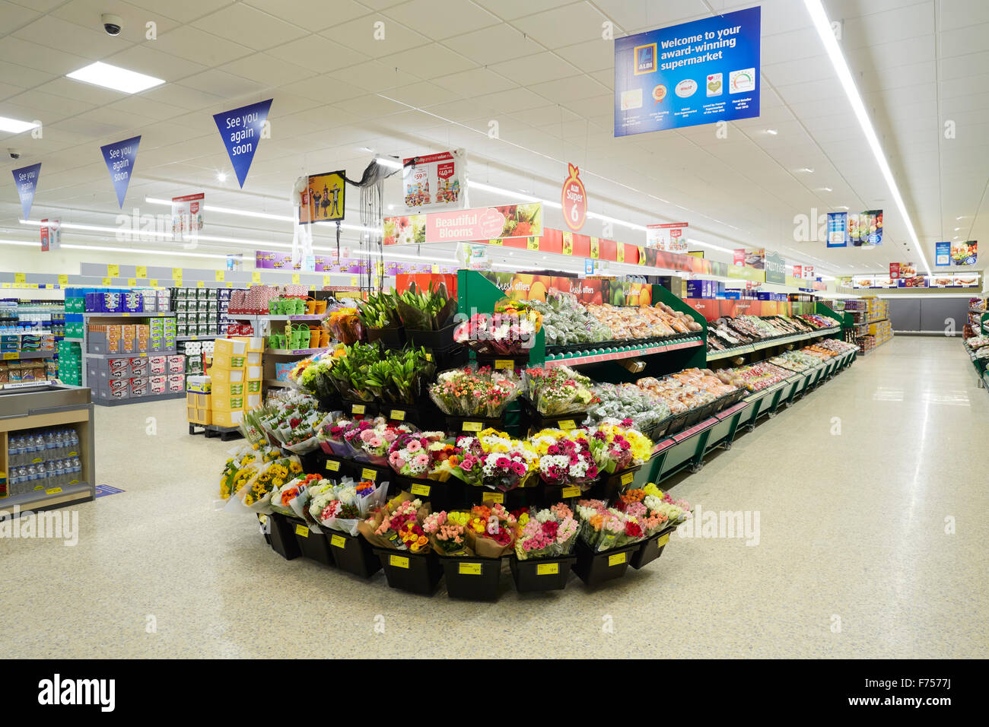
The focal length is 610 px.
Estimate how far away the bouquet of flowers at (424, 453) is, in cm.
324.8
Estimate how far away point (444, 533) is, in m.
2.99
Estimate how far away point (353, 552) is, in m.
3.26
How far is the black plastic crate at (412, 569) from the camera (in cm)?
309.0
